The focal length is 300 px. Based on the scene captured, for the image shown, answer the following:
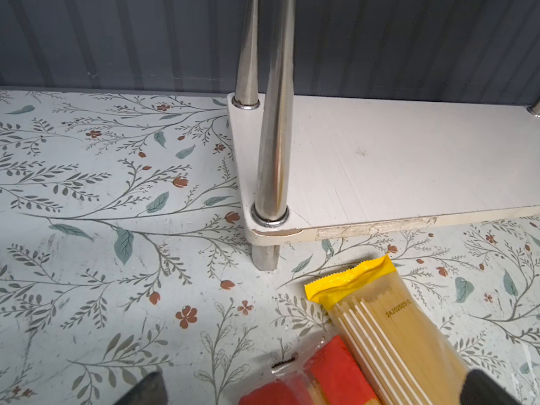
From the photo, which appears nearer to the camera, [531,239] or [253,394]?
[253,394]

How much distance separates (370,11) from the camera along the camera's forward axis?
0.477 meters

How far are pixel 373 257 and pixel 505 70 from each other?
572 millimetres

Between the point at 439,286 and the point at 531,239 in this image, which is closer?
the point at 439,286

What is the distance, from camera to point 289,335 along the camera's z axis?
0.796 feet

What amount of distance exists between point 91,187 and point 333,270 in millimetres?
257

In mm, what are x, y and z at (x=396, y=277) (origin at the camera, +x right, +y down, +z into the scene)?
(113, 63, 252)

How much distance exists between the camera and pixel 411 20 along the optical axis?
491mm

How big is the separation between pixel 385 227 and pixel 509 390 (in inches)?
6.30

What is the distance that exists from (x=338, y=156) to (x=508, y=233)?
0.802 feet

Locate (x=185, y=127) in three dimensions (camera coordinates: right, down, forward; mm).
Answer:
(-107, -91, 422)

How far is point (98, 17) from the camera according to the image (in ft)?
1.451

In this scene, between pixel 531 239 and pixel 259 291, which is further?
pixel 531 239

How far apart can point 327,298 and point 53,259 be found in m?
0.230

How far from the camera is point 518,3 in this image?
490 millimetres

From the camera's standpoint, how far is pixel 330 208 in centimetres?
25.1

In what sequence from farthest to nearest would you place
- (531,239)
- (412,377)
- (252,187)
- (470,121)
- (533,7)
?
(533,7) > (470,121) > (531,239) > (252,187) > (412,377)

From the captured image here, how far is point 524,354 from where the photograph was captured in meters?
0.235

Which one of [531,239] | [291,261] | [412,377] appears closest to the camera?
[412,377]

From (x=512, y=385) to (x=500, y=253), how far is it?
147 millimetres

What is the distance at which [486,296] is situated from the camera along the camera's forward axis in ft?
0.901

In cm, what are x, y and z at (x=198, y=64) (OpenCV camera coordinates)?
(-10.6, -20.0, 49.8)

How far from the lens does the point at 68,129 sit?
0.397 meters
